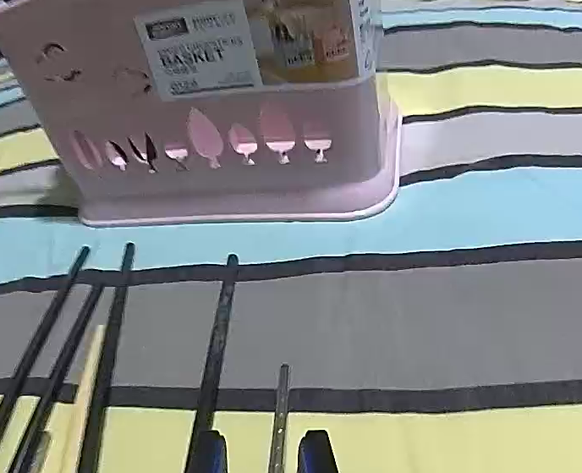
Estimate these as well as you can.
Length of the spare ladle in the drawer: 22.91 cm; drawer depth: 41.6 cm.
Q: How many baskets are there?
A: There is one basket.
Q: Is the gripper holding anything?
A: The gripper's tips are on either side of a thin, dark grey stick, but it doesn't look gripped yet.
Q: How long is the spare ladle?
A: 22.91 cm
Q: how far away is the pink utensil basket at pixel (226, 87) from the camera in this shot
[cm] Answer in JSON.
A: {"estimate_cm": 17.3}
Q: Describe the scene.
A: A pink plastic basket with cut-out shapes and a paper label stands on a striped cloth. Several thin sticks, most of them dark, lie on the cloth in front of it. The dark tips of a gripper show at the bottom edge.
